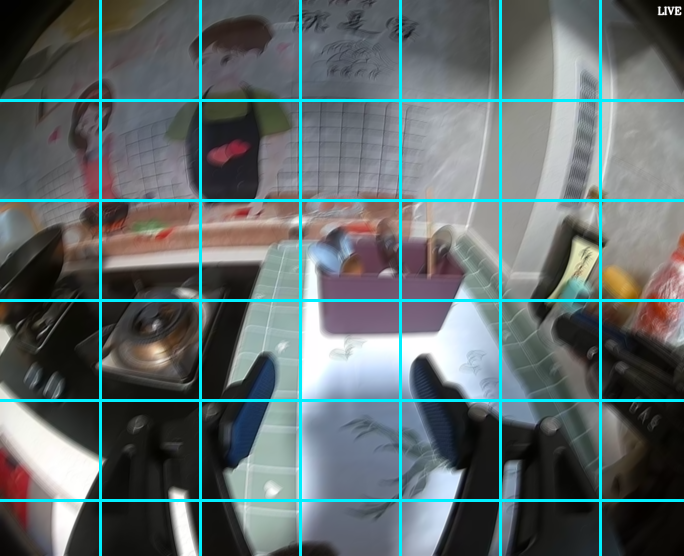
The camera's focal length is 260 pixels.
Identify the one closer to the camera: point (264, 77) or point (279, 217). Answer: point (264, 77)
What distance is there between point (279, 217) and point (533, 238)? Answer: roughly 0.505 meters
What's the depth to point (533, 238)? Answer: roughly 0.375 meters
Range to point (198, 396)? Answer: roughly 0.262 meters
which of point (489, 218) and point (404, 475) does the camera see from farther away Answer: point (489, 218)
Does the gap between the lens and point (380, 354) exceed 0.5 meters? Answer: no
